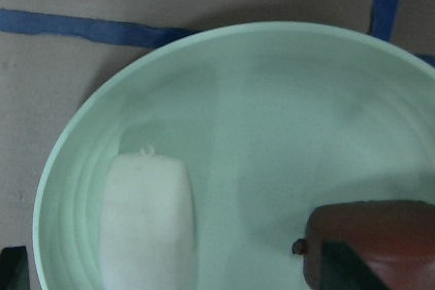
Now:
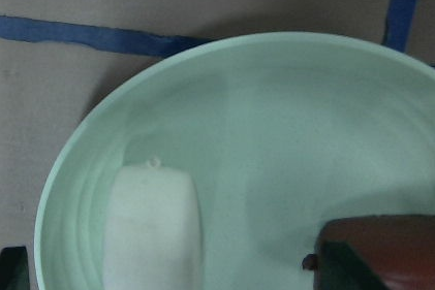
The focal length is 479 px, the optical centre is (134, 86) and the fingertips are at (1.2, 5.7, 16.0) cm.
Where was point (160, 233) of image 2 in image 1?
[153, 218]
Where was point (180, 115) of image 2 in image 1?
[173, 104]
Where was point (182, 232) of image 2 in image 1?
[174, 216]
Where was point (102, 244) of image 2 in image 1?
[98, 229]
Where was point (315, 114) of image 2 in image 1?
[304, 102]
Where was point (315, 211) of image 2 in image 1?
[305, 197]
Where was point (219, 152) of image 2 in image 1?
[211, 140]
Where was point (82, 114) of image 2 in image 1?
[78, 104]
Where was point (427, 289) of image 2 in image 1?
[412, 270]
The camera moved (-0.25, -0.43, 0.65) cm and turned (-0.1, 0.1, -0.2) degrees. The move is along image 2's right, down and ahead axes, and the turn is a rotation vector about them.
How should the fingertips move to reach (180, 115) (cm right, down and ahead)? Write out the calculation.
Same point in image 1: (173, 104)
Lens distortion: small, but the parallax is too slight for a reliable depth
Depth by eye ≈ 19.8 cm
Right of the camera = (x - centre x) * depth / focal length = (180 - 134) * 19.8 / 479 = 1.9 cm
Down from the camera = (y - centre y) * depth / focal length = (115 - 86) * 19.8 / 479 = 1.2 cm
From the fingertips = (right, down, depth) - fingertips = (1.9, 1.2, 19.8) - (1.2, 5.7, 16.0) = (0.7, -4.5, 3.8) cm
Is that point where the fingertips would close? no
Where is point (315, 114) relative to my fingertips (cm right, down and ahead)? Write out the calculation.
Same point in image 1: (304, 102)
Lens distortion: small
Without the rotation = (304, 102) rotated by (0.1, -0.1, 0.2) degrees = (303, 102)
Parallax in x = 303 - 315 = -12 px
Pixels from centre = 303 - 134 = 169 px
Depth = (focal length * move right - pixels from centre * move ahead) / parallax = (479 * (-0.25) - 169 * 0.65) / (-12) = (-119.75 - 109.85) / (-12) = -229.6 / (-12) = 19.1 cm
Right of the camera = (x - centre x) * depth / focal length = (315 - 134) * 19.1 / 479 = 7.2 cm
Down from the camera = (y - centre y) * depth / focal length = (114 - 86) * 19.1 / 479 = 1.1 cm
From the fingertips = (right, down, depth) - fingertips = (7.2, 1.1, 19.1) - (1.2, 5.7, 16.0) = (6.0, -4.6, 3.1) cm
Is that point where the fingertips would close? no
